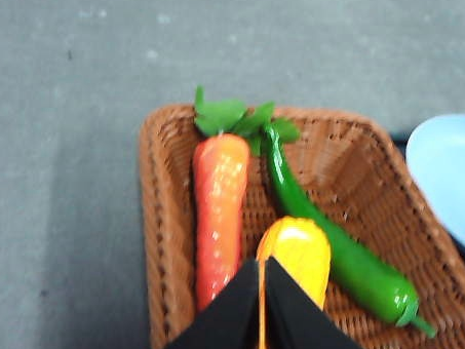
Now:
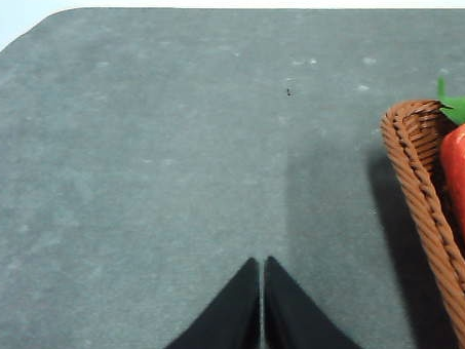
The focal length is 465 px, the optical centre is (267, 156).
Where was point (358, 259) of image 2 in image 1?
[114, 257]
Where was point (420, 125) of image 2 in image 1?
[180, 129]
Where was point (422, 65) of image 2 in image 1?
[214, 29]
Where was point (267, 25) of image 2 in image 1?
out of view
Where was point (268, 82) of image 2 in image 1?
[47, 40]
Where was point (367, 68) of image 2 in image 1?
[160, 28]
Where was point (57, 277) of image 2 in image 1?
out of view
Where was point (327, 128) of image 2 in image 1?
[106, 106]
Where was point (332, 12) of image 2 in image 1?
out of view
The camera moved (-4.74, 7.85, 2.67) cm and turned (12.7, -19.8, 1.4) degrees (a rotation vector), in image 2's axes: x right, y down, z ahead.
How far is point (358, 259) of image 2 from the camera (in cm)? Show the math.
In image 1: (114, 257)
Lens distortion: small
Corrected for the turn = (114, 257) rotated by (-12.7, 19.8, -1.4) degrees = (279, 367)
Shift in y = 367 - 259 = 108 px
Pixels from centre = 367 - 156 = 211 px
Depth = (focal length * move down - pixels from centre * move ahead) / shift = (465 * 7.85 - 211 * 2.67) / 108 = (3650.25 - 563.37) / 108 = 3086.88 / 108 = 28.6 cm
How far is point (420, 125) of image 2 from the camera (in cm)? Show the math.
In image 1: (180, 129)
Lens distortion: small
Corrected for the turn = (180, 129) rotated by (-12.7, 19.8, -1.4) degrees = (344, 234)
Shift in y = 234 - 125 = 109 px
Pixels from centre = 234 - 156 = 78 px
Depth = (focal length * move down - pixels from centre * move ahead) / shift = (465 * 7.85 - 78 * 2.67) / 109 = (3650.25 - 208.26) / 109 = 3441.99 / 109 = 31.6 cm
